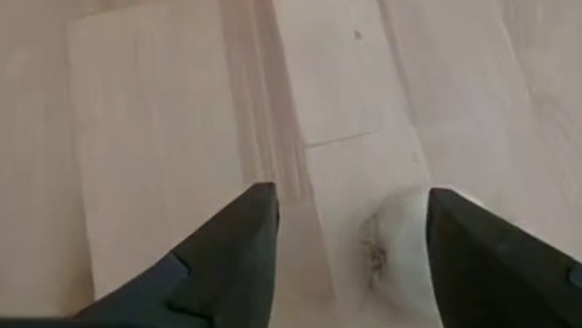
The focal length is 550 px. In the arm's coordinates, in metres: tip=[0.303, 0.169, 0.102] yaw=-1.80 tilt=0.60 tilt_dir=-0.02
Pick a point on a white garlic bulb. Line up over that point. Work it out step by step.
White garlic bulb: pixel (406, 261)
Spot straight below the gripper: (372, 223)
Error right in the picture ≈ 0.013 m
Error up in the picture ≈ -0.015 m
Picture right, in the arm's axes = (cos(yaw), sin(yaw)) = (cos(-1.80), sin(-1.80)) = (-0.227, -0.974)
Picture up, in the arm's axes = (-sin(yaw), cos(yaw)) = (0.974, -0.227)
Move = error right × picture right + error up × picture up = 0.013 × (-0.227, -0.974) + (-0.015) × (0.974, -0.227) = (-0.018, -0.009) m
Goal = tip + move = (0.303, 0.169) + (-0.018, -0.009) = (0.285, 0.160) m
Length of the move = √((-0.018)² + (-0.009)²) = 0.02012 m
Lined up before moving (within 0.02 m)? 0.02012 ≥ 0.02, so no
